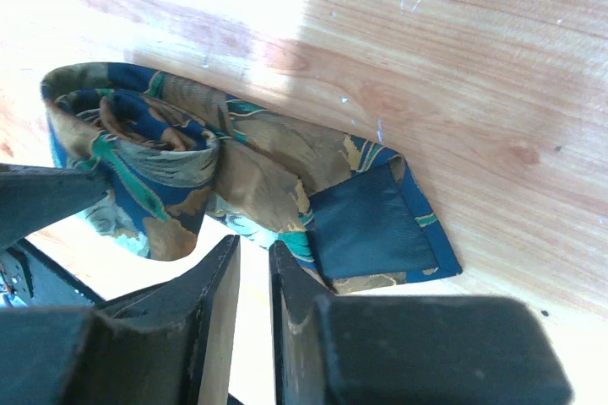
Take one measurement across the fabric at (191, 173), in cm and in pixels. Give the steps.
Real size ≈ 17.4 cm
Endpoints: (51, 138), (446, 237)
Size in pixels = √((446 − 51)² + (237 − 138)²) = 407 px
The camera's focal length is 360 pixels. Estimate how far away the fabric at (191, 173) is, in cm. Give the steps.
Distance = focal length × real size / size in pixels = 360 × 17.4 / 407 = 15.4 cm
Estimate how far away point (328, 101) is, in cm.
14.5
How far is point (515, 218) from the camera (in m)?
0.127
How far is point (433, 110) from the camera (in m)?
0.126
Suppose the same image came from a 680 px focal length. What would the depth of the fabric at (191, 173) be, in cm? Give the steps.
Distance = focal length × real size / size in pixels = 680 × 17.4 / 407 = 29.1 cm
